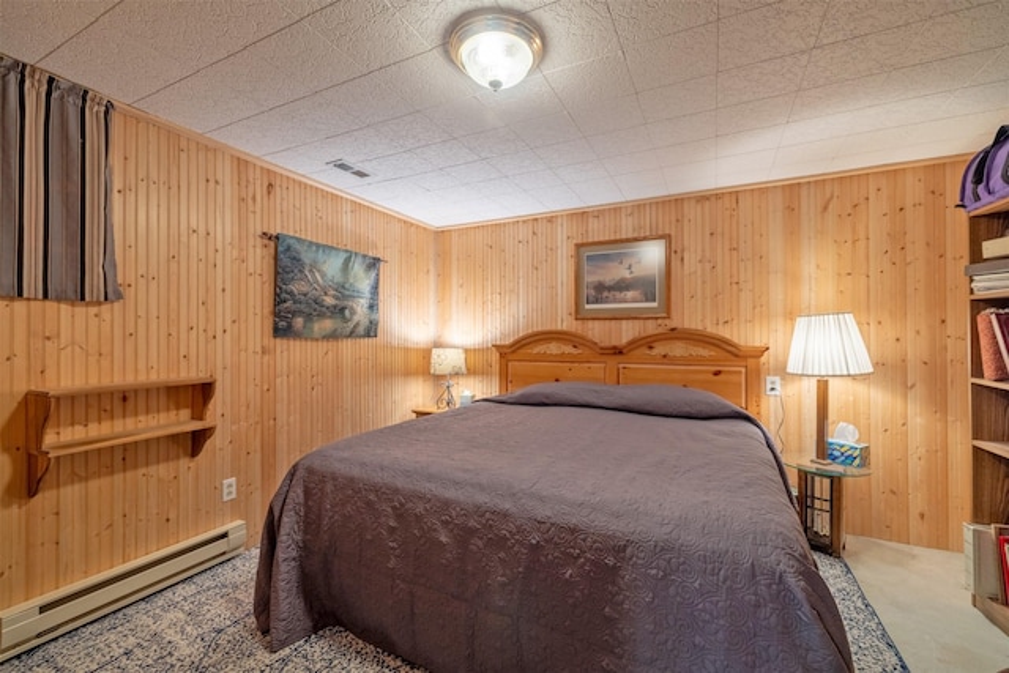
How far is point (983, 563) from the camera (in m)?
1.871
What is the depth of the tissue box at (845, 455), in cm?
254.3
